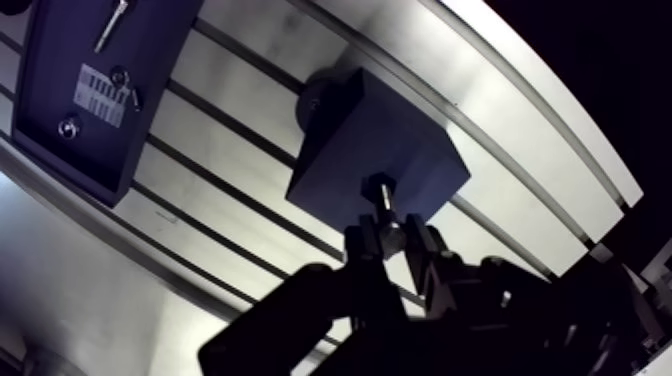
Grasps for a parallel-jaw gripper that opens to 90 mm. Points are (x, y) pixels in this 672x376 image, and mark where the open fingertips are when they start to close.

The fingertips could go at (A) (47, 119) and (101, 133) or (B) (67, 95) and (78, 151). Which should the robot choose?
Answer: A

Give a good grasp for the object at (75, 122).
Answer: [[55, 124], [91, 128]]

